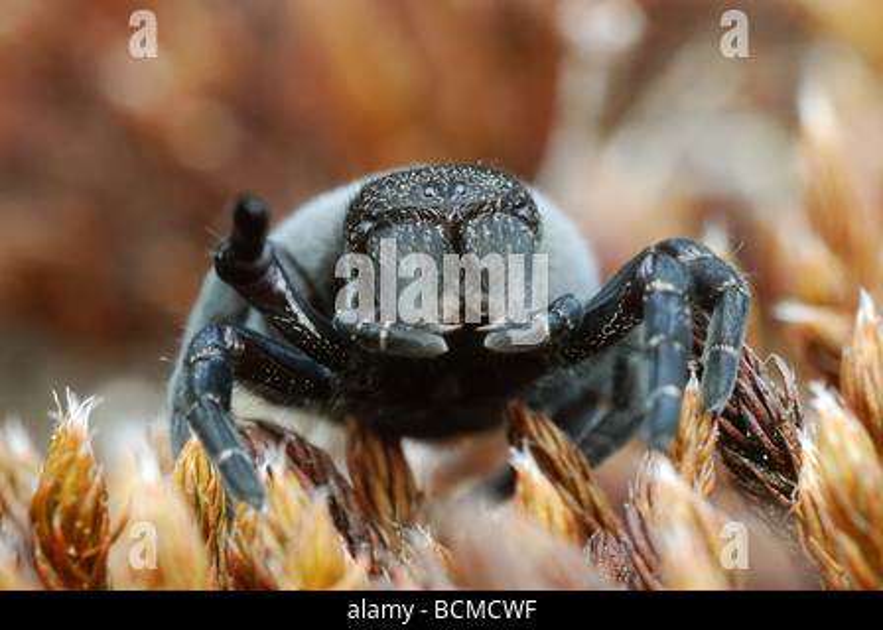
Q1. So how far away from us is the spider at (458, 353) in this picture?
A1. I'd say 3.8 centimetres.

